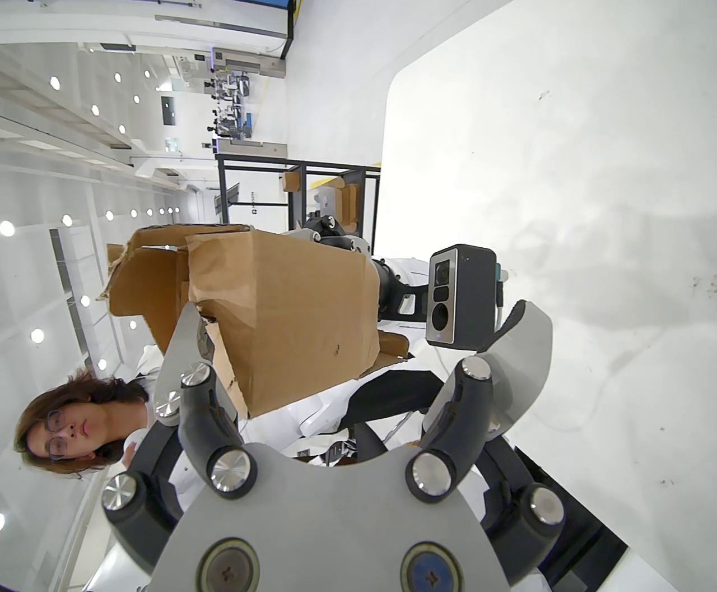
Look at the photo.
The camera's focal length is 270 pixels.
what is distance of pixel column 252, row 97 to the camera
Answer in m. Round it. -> 4.76 m or so.
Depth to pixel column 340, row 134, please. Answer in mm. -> Close to 2640 mm.
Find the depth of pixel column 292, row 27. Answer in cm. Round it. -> Depth: 373 cm.
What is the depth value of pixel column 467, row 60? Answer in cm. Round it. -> 40 cm from the camera.
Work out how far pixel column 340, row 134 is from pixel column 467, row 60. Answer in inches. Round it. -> Around 99 in.
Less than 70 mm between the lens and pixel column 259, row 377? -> no
